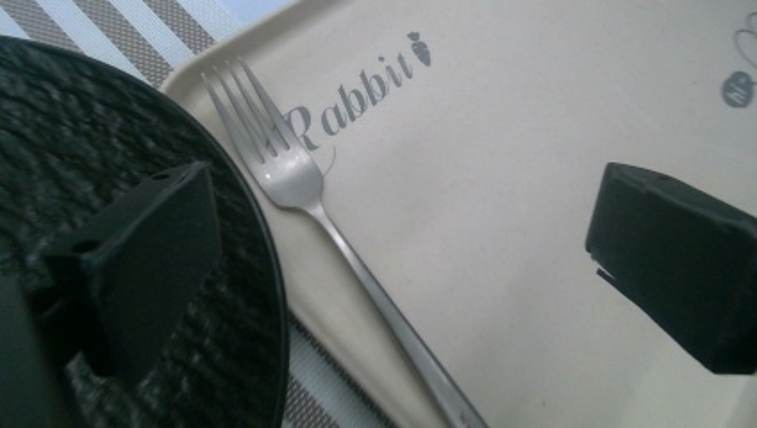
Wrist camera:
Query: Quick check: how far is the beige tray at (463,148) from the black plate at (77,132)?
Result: 14.9 centimetres
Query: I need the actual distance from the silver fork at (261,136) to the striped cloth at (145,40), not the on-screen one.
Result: 6.8 centimetres
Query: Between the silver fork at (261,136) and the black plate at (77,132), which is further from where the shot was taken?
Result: the silver fork
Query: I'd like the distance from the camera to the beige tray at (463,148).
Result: 17.7 centimetres
